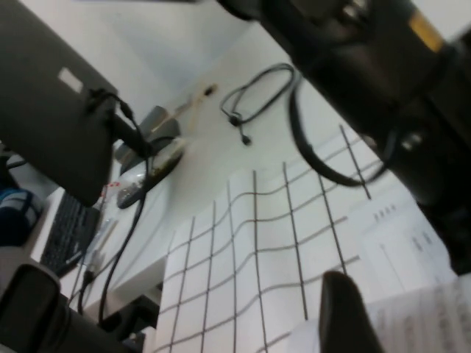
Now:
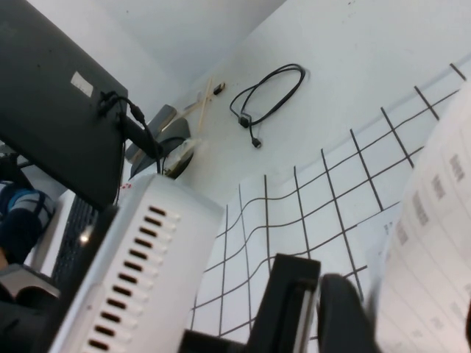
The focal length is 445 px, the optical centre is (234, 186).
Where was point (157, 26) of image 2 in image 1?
[150, 27]
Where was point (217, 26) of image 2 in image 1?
[209, 29]
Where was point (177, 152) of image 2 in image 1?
[167, 151]
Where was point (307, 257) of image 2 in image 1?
[295, 250]
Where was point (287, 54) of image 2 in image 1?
[277, 54]
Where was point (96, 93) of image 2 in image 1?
[85, 89]
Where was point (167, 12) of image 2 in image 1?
[159, 13]
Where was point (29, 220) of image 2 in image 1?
[16, 218]
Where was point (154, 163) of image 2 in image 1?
[143, 162]
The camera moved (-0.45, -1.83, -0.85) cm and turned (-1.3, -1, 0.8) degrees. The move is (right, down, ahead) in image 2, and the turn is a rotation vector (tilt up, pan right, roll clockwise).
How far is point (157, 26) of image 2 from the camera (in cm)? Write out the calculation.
Match in image 1: (150, 27)
Lens distortion: small
Without the rotation = (150, 27) rotated by (1.3, 1, -0.8) degrees = (155, 17)
Disparity in y = 17 - 26 = -9 px, too small to triangulate
Estimated depth ≈ 112.9 cm
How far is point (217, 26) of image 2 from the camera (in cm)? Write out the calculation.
Match in image 1: (209, 29)
Lens distortion: small
Without the rotation = (209, 29) rotated by (1.3, 1, -0.8) degrees = (214, 18)
Disparity in y = 18 - 26 = -8 px, too small to triangulate
Estimated depth ≈ 111.6 cm
